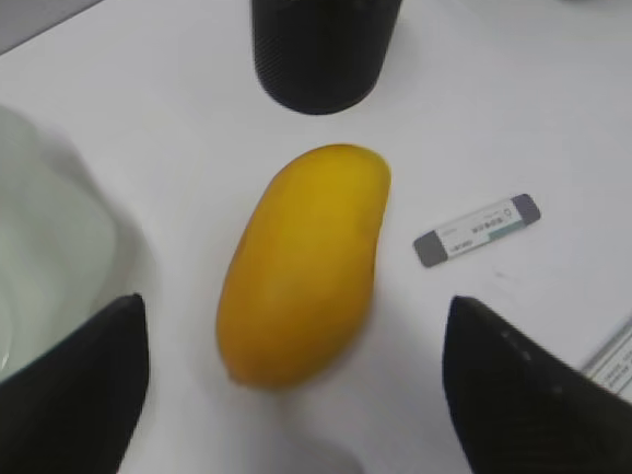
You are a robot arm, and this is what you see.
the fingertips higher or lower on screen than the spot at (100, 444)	higher
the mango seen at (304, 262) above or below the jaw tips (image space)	above
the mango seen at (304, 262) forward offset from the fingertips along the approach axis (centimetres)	10
